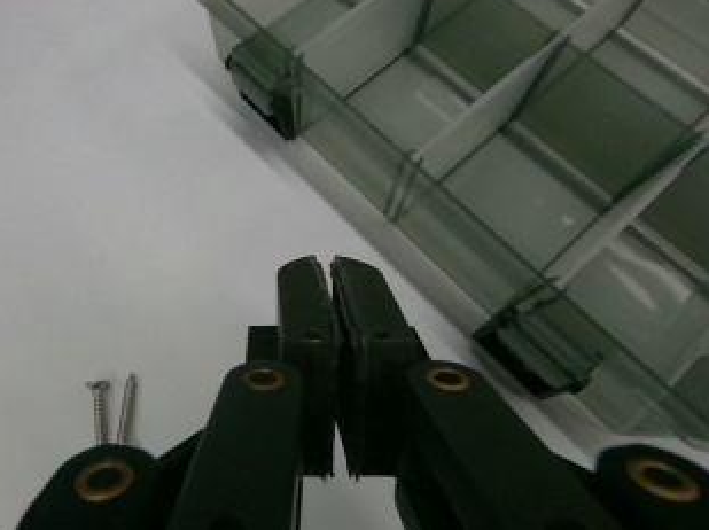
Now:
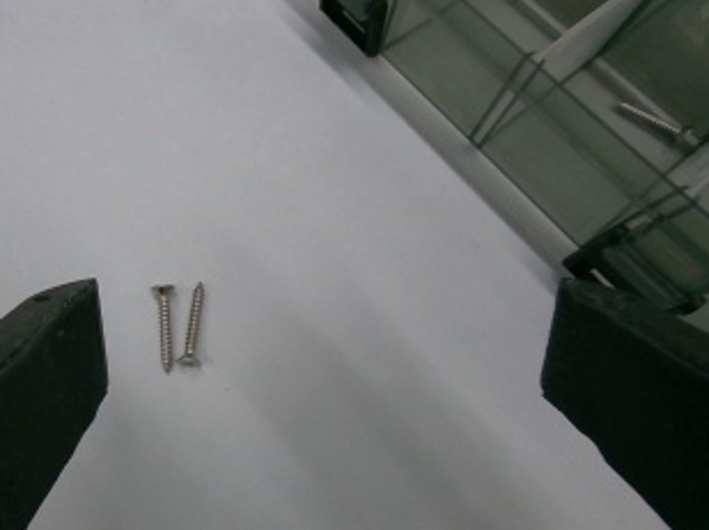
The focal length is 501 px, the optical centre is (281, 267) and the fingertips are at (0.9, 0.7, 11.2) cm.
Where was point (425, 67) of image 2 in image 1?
[333, 150]
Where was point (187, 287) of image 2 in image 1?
[120, 379]
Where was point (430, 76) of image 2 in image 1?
[339, 157]
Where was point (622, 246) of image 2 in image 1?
[510, 329]
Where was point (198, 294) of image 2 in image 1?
[129, 385]
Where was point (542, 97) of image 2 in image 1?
[423, 195]
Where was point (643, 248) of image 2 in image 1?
[527, 332]
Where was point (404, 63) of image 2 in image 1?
[318, 143]
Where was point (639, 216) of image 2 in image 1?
[522, 302]
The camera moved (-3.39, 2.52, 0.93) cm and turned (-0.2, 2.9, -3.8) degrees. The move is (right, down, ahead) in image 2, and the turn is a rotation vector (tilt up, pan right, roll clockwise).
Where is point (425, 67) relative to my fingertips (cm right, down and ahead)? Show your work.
Match in image 1: (333, 150)
Lens distortion: small
Without the rotation = (333, 150) rotated by (0.2, -2.9, 3.8) degrees = (315, 152)
Shift in x = 315 − 425 = -110 px
Pixels from centre = 315 − 281 = 34 px
Depth = (focal length × move right − pixels from centre × move ahead) ÷ shift = (501 × (-3.39) − 34 × 0.93) ÷ (-110) = (-1698.39 − 31.62) ÷ (-110) = -1730.01 ÷ (-110) = 15.7 cm
Right of the camera = (x − centre x) × depth ÷ focal length = (425 − 281) × 15.7 ÷ 501 = 4.5 cm
Down from the camera = (y − centre y) × depth ÷ focal length = (67 − 267) × 15.7 ÷ 501 = -6.3 cm
Offset = (right, down, depth) − fingertips = (4.5, -6.3, 15.7) − (0.9, 0.7, 11.2) = (3.6, -7.0, 4.5) cm
Between the fingers? no
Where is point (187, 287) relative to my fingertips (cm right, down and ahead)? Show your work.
Match in image 1: (120, 379)
Lens distortion: small
Without the rotation = (120, 379) rotated by (0.2, -2.9, 3.8) degrees = (84, 367)
Shift in x = 84 − 187 = -103 px
Pixels from centre = 84 − 281 = -197 px
Depth = (focal length × move right − pixels from centre × move ahead) ÷ shift = (501 × (-3.39) − (-197) × 0.93) ÷ (-103) = (-1698.39 − (-183.21)) ÷ (-103) = -1515.18 ÷ (-103) = 14.7 cm
Right of the camera = (x − centre x) × depth ÷ focal length = (187 − 281) × 14.7 ÷ 501 = -2.8 cm
Down from the camera = (y − centre y) × depth ÷ focal length = (287 − 267) × 14.7 ÷ 501 = 0.6 cm
Offset = (right, down, depth) − fingertips = (-2.8, 0.6, 14.7) − (0.9, 0.7, 11.2) = (-3.7, -0.1, 3.5) cm
Between the fingers? no
